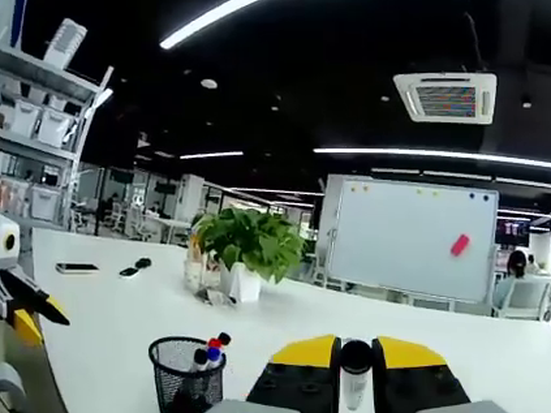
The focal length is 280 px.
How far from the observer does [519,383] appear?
280 mm

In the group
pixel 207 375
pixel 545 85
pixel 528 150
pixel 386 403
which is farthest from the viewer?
pixel 528 150

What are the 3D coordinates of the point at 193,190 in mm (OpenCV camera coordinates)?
(-1788, -335, 5747)

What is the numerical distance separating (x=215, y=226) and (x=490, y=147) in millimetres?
4043

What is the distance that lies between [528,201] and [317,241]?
15.675 feet

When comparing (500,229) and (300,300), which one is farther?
(500,229)

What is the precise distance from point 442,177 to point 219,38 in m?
4.445

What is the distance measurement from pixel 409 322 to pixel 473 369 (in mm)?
377

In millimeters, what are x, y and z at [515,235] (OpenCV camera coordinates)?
(2756, 333, 2292)

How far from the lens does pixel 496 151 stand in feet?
10.017

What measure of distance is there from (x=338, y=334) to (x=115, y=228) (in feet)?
19.818

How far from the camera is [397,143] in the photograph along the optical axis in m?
3.909

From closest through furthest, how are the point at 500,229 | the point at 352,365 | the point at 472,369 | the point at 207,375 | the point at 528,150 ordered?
1. the point at 352,365
2. the point at 207,375
3. the point at 472,369
4. the point at 500,229
5. the point at 528,150

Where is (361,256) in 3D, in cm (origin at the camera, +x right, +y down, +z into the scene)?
(47.2, 27.7, 145.3)

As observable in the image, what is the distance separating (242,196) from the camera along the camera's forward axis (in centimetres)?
562.2

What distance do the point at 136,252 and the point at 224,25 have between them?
2.215 meters

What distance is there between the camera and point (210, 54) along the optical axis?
109.88 inches

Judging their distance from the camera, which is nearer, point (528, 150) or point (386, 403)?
point (386, 403)

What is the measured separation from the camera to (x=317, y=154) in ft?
16.633

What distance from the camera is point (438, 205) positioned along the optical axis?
1.237 meters

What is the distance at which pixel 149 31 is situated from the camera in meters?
2.451

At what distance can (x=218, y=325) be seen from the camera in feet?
1.992
